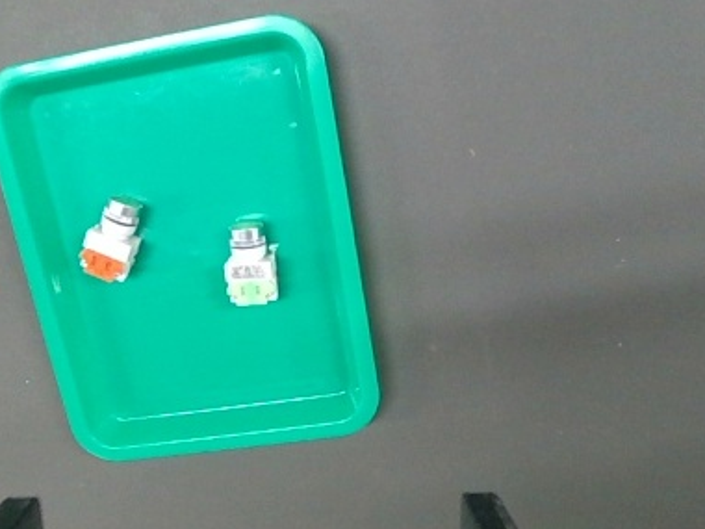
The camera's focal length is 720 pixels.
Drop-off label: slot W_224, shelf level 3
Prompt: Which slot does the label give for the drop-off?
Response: W_224

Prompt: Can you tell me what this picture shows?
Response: Two small white switch-like parts, one with an orange section and one with a pale green section, lie in a green tray, with dark gripper tips at the bottom edge.

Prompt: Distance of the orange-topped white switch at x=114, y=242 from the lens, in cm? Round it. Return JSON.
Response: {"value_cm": 55}

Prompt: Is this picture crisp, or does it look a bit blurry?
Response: A bit soft and blurry

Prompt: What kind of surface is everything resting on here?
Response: Everything rests on a plain, dark grey flat surface.

